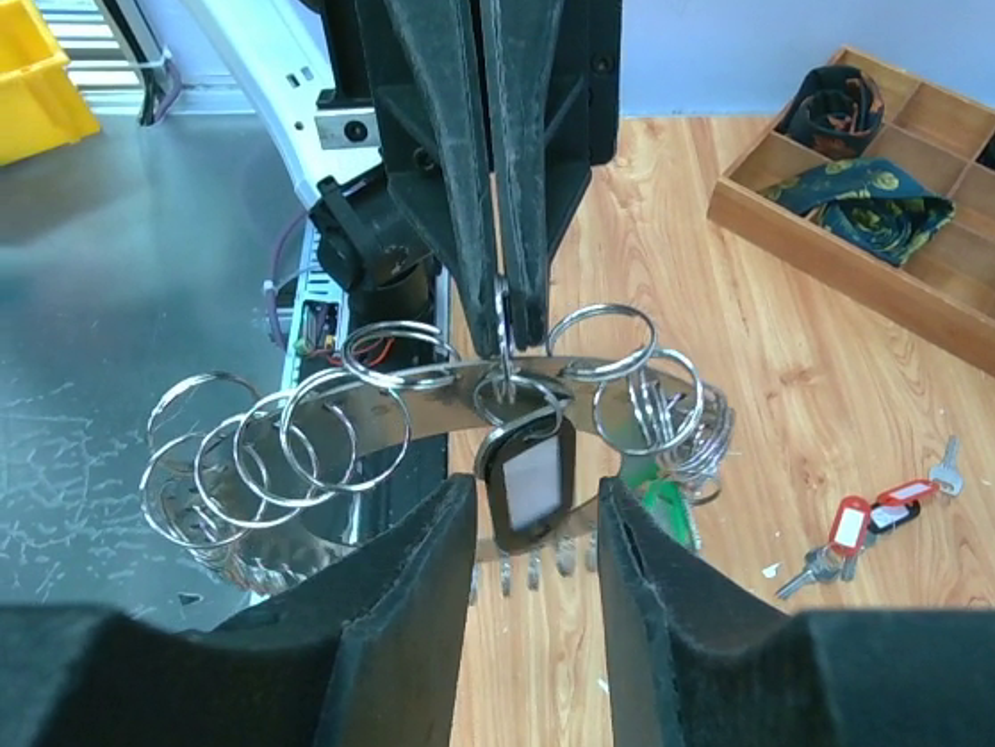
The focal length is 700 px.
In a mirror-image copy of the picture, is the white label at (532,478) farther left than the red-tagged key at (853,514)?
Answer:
no
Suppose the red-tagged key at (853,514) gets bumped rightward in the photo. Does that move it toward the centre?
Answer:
no
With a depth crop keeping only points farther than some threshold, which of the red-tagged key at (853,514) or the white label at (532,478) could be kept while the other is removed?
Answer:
the red-tagged key
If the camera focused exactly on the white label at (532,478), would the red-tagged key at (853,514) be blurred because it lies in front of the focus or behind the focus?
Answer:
behind the focus
